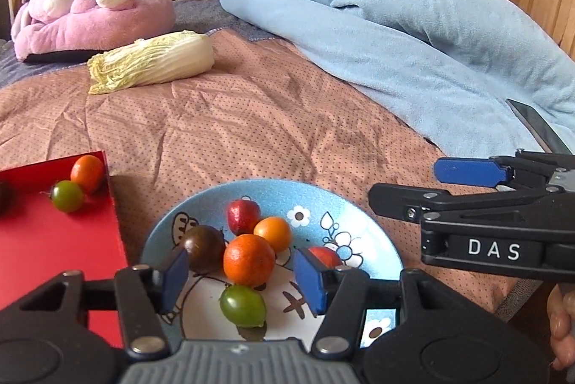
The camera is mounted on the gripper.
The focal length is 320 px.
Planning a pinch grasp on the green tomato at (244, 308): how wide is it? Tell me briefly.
Just about 3.3 cm.
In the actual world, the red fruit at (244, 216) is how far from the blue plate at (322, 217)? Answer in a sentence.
That's roughly 7.6 cm.
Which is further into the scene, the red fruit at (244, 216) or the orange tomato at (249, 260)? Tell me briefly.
the red fruit
